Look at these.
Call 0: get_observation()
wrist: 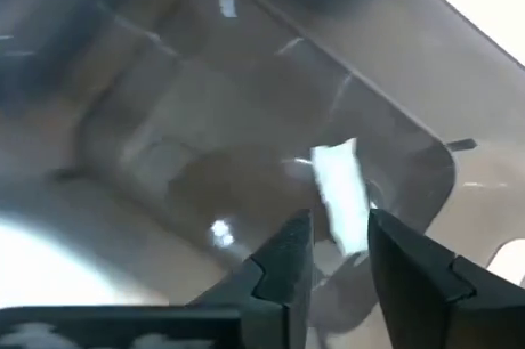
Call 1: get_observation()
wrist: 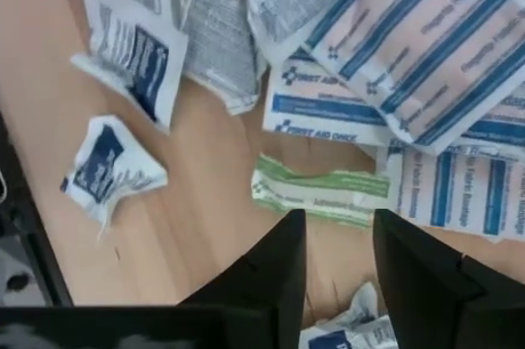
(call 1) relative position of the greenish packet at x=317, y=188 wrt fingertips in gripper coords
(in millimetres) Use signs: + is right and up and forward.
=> -9, +1, +27
